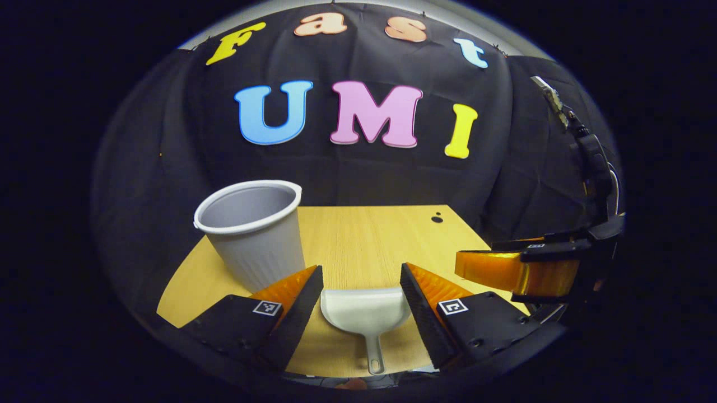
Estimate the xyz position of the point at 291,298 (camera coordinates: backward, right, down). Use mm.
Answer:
(-87, -39, 62)

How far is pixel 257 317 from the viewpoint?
5.9 centimetres

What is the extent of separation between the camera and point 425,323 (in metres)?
0.071

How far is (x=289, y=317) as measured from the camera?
2.88 inches

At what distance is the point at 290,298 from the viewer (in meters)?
0.087

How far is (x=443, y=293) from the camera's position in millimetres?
88

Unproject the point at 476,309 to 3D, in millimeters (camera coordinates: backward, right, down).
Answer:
(-60, 59, 60)

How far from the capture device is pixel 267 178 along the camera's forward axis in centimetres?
55.7

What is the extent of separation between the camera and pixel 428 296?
8.8cm

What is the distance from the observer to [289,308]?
7.7cm
